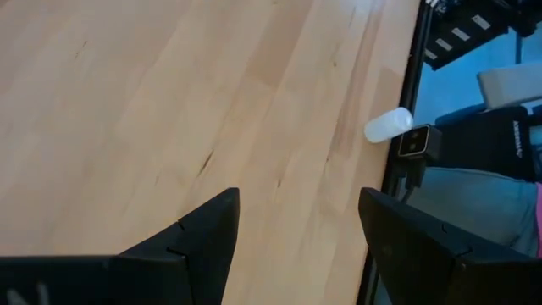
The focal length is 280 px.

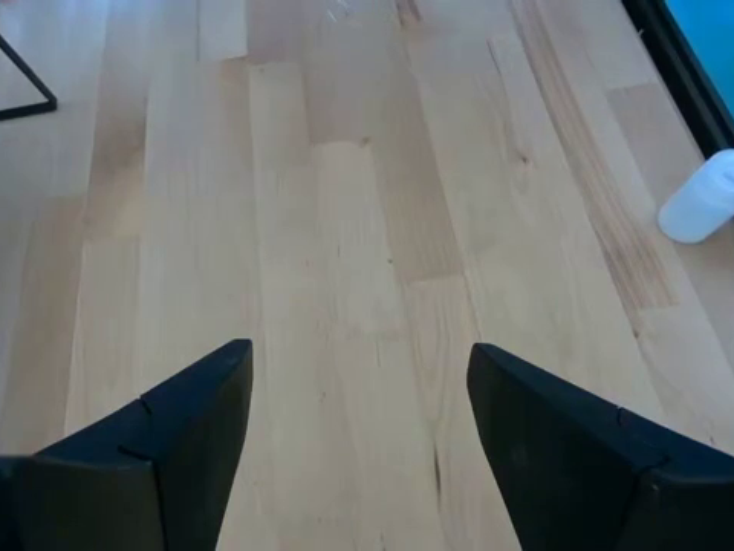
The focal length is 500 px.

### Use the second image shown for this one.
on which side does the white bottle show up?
right

